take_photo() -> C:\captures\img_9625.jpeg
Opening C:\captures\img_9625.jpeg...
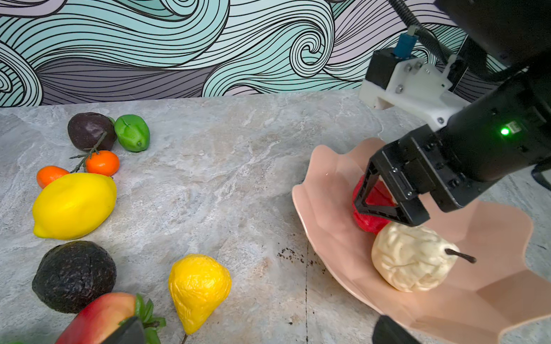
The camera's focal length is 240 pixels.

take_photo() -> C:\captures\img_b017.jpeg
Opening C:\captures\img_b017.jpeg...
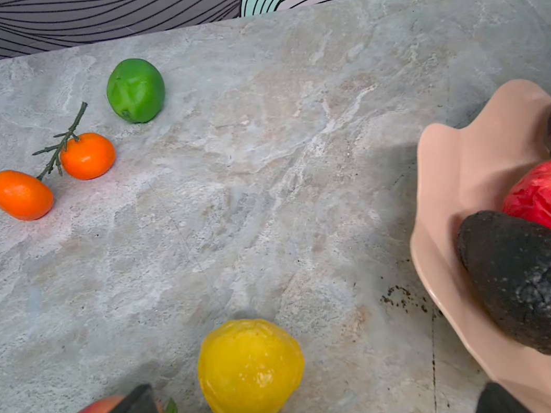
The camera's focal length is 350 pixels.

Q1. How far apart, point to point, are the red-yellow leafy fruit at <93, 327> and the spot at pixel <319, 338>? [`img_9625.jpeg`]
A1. approximately 19.0cm

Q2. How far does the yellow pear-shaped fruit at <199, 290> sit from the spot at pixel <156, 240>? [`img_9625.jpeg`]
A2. approximately 11.4cm

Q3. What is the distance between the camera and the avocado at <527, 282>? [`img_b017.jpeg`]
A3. approximately 16.0cm

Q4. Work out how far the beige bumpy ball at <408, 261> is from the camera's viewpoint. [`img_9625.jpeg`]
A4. approximately 22.2cm

